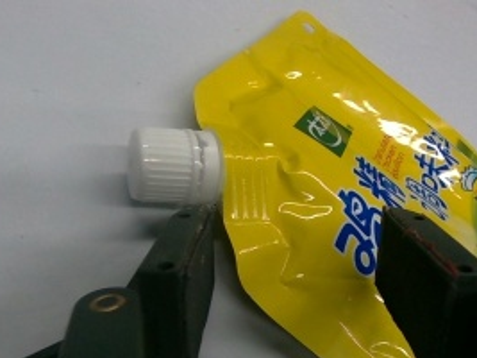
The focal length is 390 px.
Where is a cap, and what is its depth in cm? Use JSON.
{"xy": [175, 156], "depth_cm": 9.9}
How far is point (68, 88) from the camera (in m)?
0.12
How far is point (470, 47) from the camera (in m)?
0.31
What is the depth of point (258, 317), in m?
0.11
